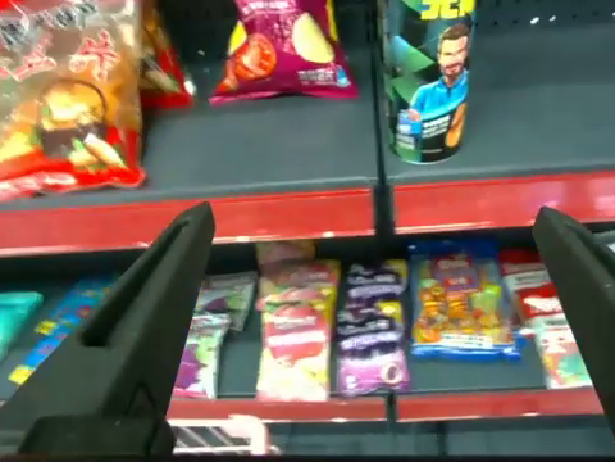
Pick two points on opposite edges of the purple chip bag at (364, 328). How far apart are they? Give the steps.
True span ≈ 11.3 cm
Edges: (337, 329), (404, 327)
Span in the image = √((404 − 337)² + (329 − 327)²) = 67 px
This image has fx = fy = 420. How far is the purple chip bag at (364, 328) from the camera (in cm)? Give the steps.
Distance = focal length × true span / span in the image = 420 × 11.3 / 67 = 70.8 cm
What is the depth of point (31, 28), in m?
0.420
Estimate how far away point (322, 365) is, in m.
0.674
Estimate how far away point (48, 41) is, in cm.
40.3
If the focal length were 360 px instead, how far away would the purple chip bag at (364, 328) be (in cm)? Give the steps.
Distance = focal length × true span / span in the image = 360 × 11.3 / 67 = 60.7 cm
